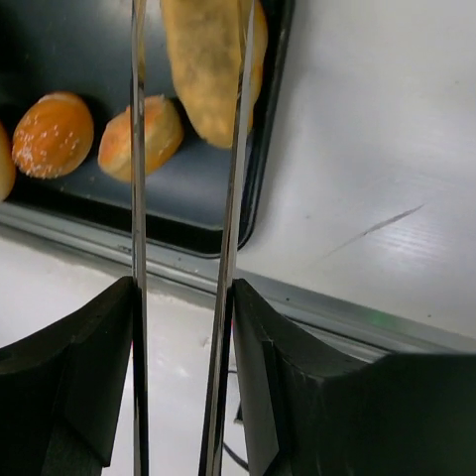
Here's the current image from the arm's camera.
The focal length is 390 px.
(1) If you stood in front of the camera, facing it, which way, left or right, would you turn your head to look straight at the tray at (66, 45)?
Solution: right
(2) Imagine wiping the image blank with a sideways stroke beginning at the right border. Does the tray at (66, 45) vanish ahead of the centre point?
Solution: no
